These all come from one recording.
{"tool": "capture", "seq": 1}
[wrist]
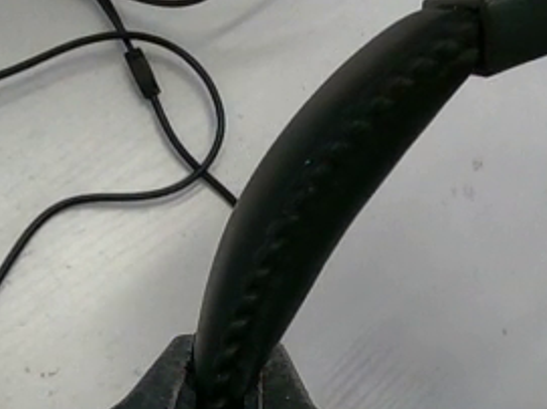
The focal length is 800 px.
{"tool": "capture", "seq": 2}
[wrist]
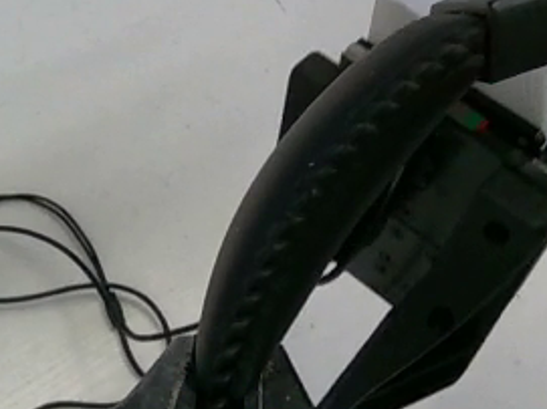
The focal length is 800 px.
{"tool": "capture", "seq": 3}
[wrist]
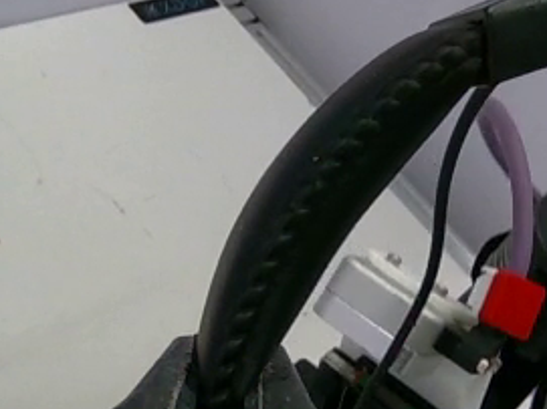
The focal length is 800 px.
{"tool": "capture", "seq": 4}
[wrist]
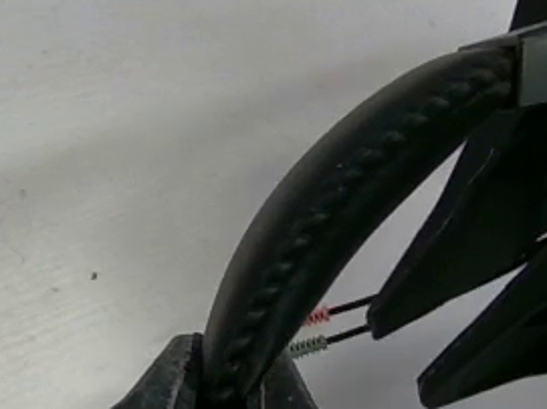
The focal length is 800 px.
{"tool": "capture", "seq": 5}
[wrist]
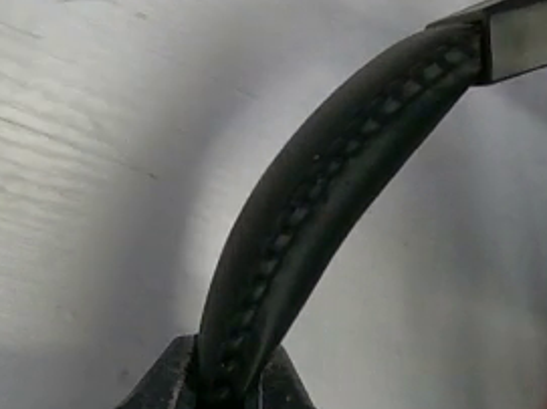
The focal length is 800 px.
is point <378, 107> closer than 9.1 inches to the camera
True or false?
True

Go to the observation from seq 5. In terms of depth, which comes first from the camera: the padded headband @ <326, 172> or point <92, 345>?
The padded headband @ <326, 172>

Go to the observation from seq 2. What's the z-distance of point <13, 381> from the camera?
Roughly 17.0 inches

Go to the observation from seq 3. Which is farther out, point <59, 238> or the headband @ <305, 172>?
Point <59, 238>

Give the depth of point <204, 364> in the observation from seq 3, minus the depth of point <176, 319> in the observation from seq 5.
-1.8 inches

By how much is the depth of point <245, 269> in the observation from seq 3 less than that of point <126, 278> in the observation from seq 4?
7.4 inches

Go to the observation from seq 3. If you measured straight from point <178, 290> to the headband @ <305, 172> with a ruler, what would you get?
Roughly 22.3 inches

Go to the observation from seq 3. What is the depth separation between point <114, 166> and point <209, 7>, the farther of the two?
Roughly 7.7 inches

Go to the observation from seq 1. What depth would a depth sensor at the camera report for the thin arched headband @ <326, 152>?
Roughly 4.4 inches

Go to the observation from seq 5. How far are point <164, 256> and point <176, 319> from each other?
Roughly 0.5 inches

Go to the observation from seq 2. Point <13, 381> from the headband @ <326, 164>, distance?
Roughly 14.6 inches

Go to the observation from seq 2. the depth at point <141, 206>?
Roughly 19.9 inches

